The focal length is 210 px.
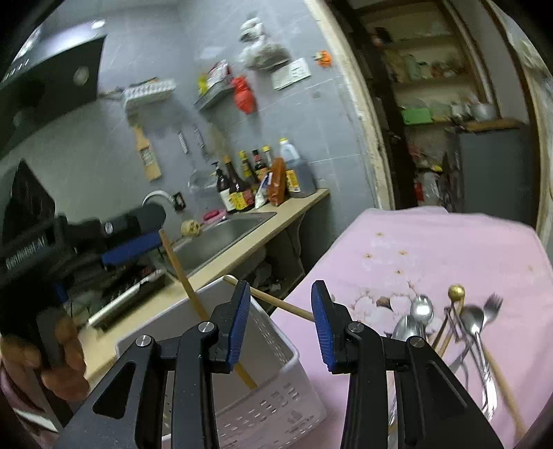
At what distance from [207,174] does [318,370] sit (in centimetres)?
102.0

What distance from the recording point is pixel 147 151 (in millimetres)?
788

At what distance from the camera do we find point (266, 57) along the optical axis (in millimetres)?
596

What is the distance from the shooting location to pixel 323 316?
89 millimetres

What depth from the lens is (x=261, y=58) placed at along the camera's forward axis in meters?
0.603

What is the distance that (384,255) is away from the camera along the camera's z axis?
13.71 inches

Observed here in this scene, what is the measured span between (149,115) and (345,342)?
1.123 meters

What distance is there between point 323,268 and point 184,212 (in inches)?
31.18

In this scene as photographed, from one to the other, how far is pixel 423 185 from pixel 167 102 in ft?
5.680

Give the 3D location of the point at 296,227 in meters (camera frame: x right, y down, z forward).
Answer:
(0.079, -0.023, 0.908)

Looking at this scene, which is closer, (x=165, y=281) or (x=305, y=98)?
(x=165, y=281)

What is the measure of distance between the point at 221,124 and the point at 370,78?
3.450 feet

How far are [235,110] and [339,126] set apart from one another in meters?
0.552

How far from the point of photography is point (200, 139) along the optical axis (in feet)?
3.212

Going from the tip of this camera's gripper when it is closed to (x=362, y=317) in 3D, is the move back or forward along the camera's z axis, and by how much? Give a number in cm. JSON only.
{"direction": "forward", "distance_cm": 13.5}

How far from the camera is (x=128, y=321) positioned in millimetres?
418

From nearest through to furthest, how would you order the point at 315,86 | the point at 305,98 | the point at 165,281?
the point at 165,281
the point at 315,86
the point at 305,98

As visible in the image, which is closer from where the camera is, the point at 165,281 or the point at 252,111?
the point at 165,281

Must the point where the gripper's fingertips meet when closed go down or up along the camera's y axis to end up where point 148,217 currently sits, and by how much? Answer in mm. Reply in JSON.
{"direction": "up", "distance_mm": 47}

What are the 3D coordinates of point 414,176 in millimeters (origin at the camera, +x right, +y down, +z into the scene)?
(1024, -426, 1318)

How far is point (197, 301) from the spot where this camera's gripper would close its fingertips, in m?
0.062

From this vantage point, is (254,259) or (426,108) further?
(426,108)

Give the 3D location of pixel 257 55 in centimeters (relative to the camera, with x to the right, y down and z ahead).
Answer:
(-7.7, -67.7, 59.4)

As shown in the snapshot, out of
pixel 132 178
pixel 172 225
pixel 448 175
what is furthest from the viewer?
pixel 448 175

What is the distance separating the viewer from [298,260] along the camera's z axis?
39.50 inches

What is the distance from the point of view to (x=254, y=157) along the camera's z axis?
957 mm

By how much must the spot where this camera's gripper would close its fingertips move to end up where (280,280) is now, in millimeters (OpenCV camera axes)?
(13, 194, 878)
